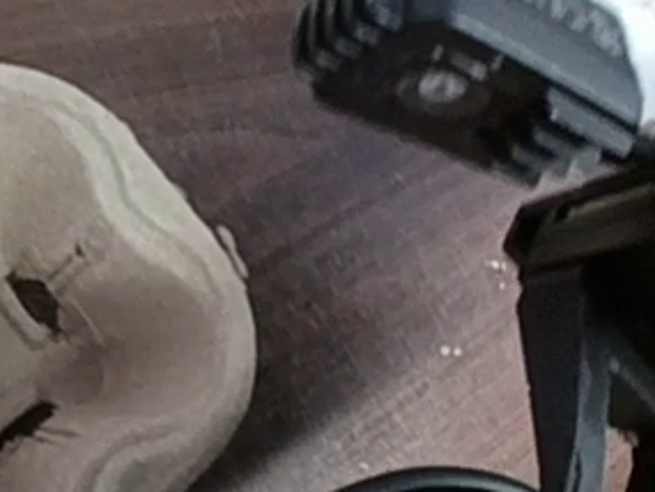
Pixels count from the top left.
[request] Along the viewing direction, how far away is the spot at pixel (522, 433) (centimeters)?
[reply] 27.9
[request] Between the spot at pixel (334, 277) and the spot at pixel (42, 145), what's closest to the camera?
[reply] spot at pixel (42, 145)
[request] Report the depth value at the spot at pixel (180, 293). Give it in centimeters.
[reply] 17.4
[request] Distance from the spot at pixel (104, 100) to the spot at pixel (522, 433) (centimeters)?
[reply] 18.9
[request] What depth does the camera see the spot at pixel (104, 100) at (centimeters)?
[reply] 22.6
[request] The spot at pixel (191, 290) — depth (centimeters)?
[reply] 17.3
